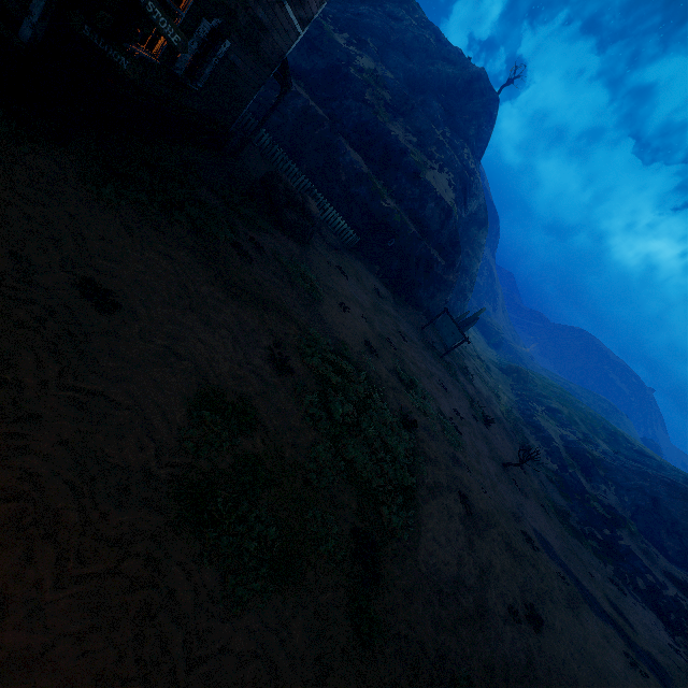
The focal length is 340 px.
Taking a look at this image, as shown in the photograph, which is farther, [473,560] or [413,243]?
[413,243]

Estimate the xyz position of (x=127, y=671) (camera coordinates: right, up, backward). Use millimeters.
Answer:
(-1802, -2723, -2861)

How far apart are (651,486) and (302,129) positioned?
1539 inches

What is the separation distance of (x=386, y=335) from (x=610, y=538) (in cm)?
1948

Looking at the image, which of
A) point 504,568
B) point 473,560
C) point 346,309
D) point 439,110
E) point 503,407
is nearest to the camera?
point 473,560

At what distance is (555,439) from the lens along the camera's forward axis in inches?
1236

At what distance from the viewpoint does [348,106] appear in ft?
86.5

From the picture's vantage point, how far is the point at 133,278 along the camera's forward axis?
19.0 ft

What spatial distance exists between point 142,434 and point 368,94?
106 ft

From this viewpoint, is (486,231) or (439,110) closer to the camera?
(439,110)

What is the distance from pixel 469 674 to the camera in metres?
6.03

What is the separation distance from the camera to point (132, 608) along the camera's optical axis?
3.15 metres

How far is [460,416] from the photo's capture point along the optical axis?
16781 mm

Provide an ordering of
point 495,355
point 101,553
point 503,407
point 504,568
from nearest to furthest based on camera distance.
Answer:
point 101,553, point 504,568, point 503,407, point 495,355

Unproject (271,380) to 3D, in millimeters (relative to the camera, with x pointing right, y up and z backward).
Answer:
(-1478, -734, -7008)

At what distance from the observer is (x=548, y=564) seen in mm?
12336

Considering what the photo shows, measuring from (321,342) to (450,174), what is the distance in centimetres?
3051

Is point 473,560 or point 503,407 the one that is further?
point 503,407

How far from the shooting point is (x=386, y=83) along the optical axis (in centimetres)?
3120

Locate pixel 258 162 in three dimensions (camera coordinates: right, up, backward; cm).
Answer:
(-440, 932, -1770)

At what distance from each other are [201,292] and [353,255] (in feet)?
48.6

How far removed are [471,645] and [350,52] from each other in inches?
1518

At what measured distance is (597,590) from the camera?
13945 millimetres
